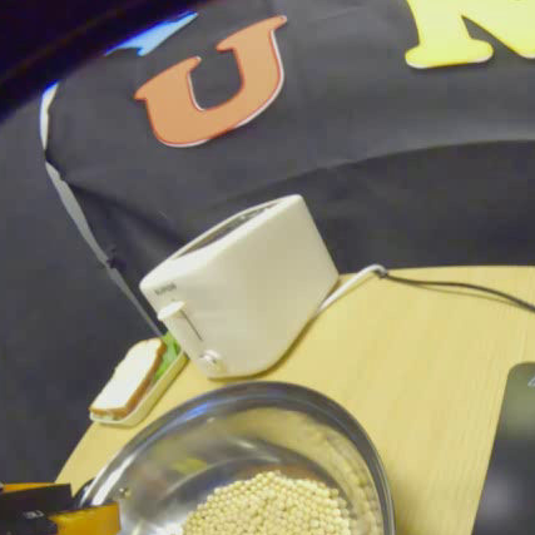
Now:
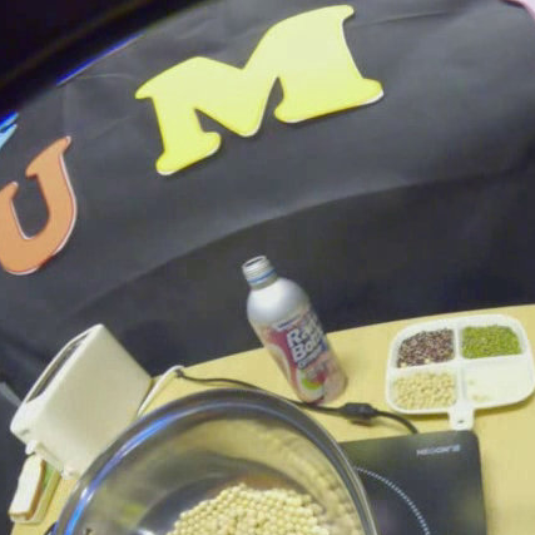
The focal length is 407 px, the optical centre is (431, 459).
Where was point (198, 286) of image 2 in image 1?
[420, 191]
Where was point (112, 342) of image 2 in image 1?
[306, 218]
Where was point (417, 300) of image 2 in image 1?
out of view
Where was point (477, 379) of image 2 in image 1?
out of view
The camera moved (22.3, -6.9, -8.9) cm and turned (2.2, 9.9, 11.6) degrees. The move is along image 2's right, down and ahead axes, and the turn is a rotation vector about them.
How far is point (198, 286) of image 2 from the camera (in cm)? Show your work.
In image 1: (420, 191)
Lens distortion: too large to triangulate
Depth by eye ~ 54.8 cm
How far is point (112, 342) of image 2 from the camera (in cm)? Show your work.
In image 1: (306, 218)
Lens distortion: too large to triangulate
Depth by eye ~ 47.9 cm
